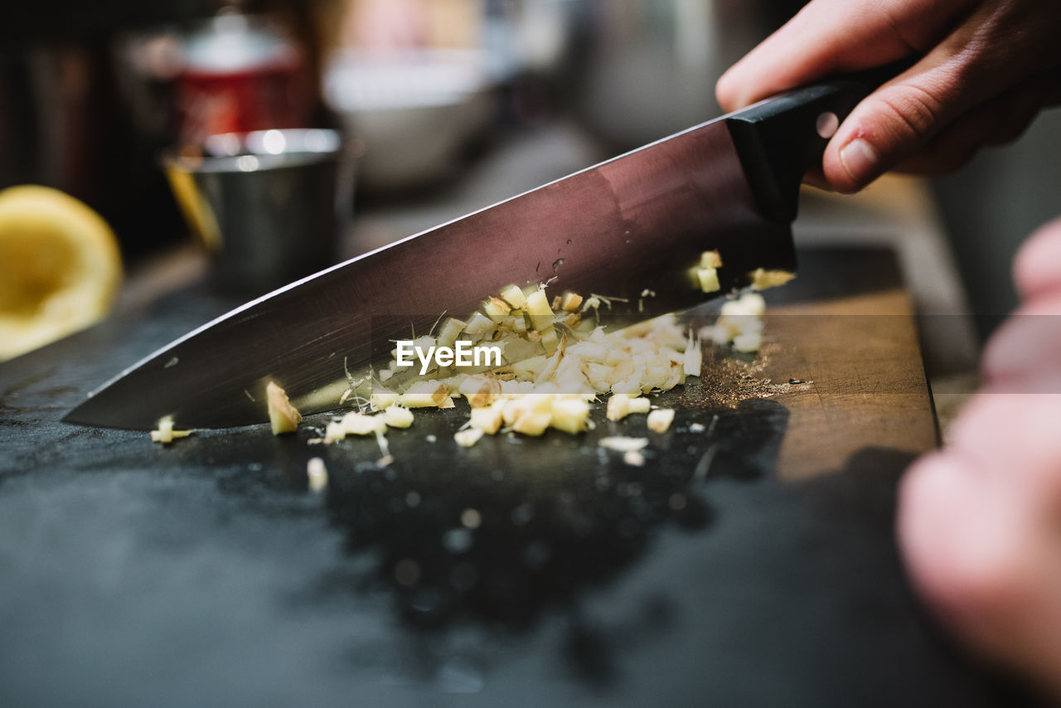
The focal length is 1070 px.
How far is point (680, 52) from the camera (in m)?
0.475
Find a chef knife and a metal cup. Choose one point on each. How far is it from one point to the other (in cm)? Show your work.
Chef knife: at (497, 250), depth: about 30.4 cm
Metal cup: at (264, 203), depth: about 41.7 cm
Gap across the image: about 9.9 cm
Depth gap = 41.7 - 30.4 = 11.3 cm
Total distance = sqrt(gap across the image^2 + depth gap^2) = sqrt(9.9^2 + 11.3^2) = 15.0 cm
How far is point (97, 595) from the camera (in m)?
0.225
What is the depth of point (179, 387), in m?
0.285
